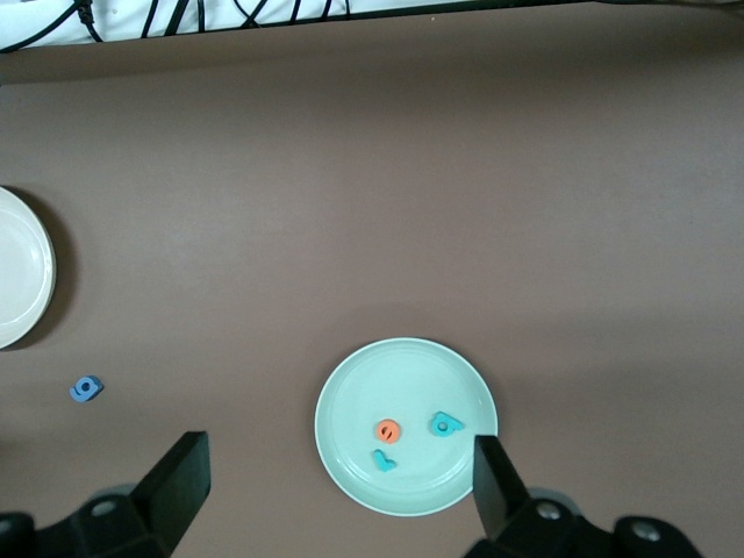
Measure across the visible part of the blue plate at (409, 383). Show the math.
Real size ~ 19.8 cm
Opposite edges: (366, 506), (439, 344)
Apparent size = sqrt((439 - 366)**2 + (506 - 344)**2) = 178 px
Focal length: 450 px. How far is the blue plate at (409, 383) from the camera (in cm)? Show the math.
Depth = focal length * real size / apparent size = 450 * 19.8 / 178 = 50.1 cm
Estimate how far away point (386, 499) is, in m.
0.50
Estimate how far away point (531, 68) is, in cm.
48.5
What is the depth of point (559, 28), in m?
0.48
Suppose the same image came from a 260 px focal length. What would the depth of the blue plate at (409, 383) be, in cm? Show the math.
Depth = focal length * real size / apparent size = 260 * 19.8 / 178 = 28.9 cm
